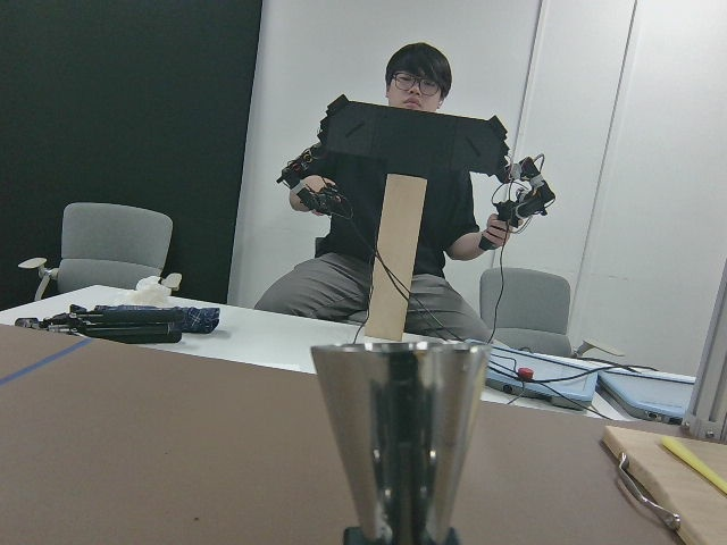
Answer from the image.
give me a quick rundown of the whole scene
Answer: A person in glasses and a black T-shirt sits behind a white table, holding a wired, dark mechanical device in each hand, with a T-shaped stand in front of them. Grey office chairs are on either side, and there's a folded tripod-like item on the left of the table and light blue cases on the right. A brown tabletop fills the foreground, with a shiny metal vessel up close and a wooden board at the right edge.
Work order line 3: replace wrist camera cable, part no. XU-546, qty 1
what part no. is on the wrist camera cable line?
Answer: XU-546
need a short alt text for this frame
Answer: Person operating handheld robot arms behind tables
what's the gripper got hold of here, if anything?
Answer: Looks like a shiny metal cup
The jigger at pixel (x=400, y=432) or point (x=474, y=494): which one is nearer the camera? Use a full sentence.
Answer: In the comparison between the jigger at pixel (x=400, y=432) and point (x=474, y=494), the closer to the camera is the jigger at pixel (x=400, y=432).
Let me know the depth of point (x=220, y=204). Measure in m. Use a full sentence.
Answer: Point (x=220, y=204) lies at roughly 2.40 metres from the camera.
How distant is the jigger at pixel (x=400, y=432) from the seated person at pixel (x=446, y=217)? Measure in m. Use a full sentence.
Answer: The seated person at pixel (x=446, y=217) and the jigger at pixel (x=400, y=432) are 1.55 metres apart.
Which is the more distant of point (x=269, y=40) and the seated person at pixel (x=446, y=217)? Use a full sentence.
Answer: In this photo, of point (x=269, y=40) and the seated person at pixel (x=446, y=217), the more distant one is point (x=269, y=40).
